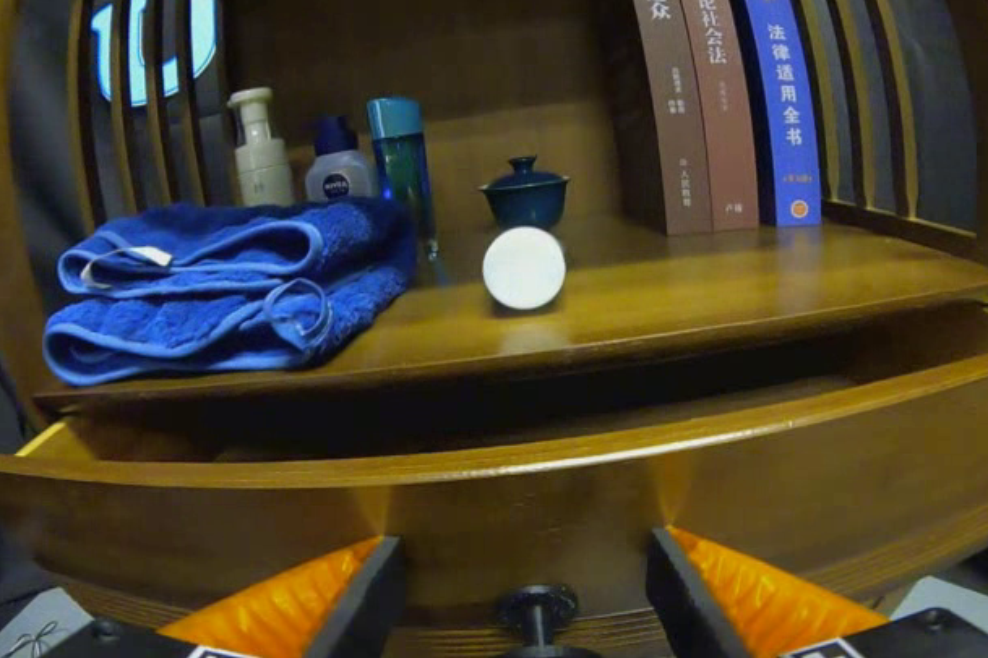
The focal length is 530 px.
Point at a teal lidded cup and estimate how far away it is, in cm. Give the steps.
Position in the image: (524, 195)
Endpoints: (481, 192), (567, 192)
Size in pixels = 567 − 481 = 86 px
Actual size ≈ 6.8 cm
Distance = focal length × actual size / size in pixels = 530 × 6.8 / 86 = 41.9 cm
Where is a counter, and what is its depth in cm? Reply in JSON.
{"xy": [769, 287], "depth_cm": 22.6}
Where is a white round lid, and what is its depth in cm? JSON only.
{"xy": [524, 268], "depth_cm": 22.4}
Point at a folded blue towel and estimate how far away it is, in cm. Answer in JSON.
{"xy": [226, 274], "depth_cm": 20.7}
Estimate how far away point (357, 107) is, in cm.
47.1
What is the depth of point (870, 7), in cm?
22.6
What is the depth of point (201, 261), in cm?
22.1
